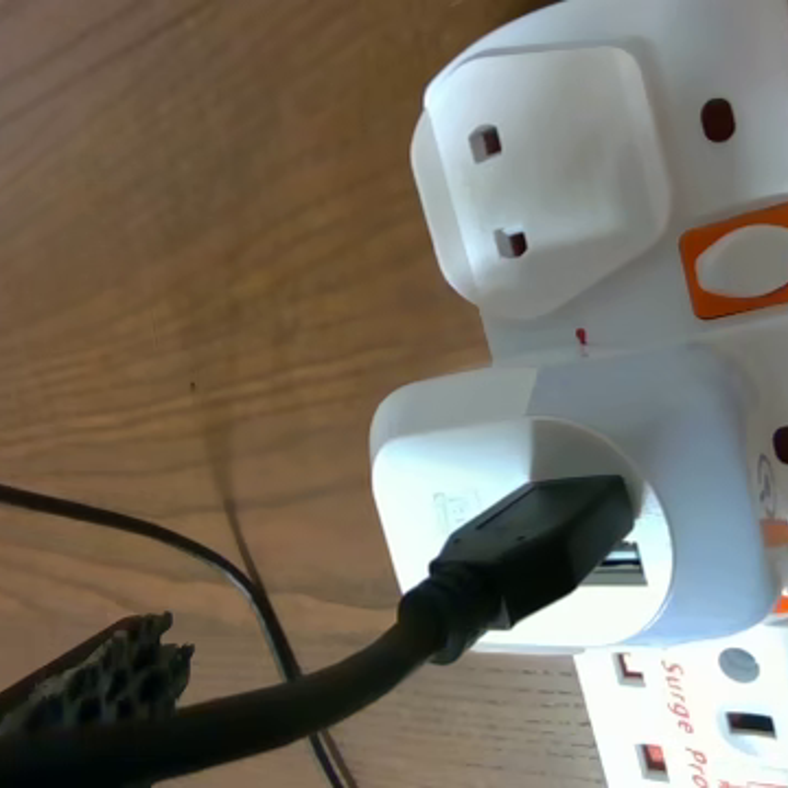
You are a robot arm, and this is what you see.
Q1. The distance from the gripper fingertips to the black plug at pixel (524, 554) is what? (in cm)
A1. 2.5 cm

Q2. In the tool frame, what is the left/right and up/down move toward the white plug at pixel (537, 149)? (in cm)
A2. 0.7 cm to the right; 5.8 cm up

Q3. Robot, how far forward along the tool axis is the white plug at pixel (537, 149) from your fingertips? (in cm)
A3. 5.8 cm

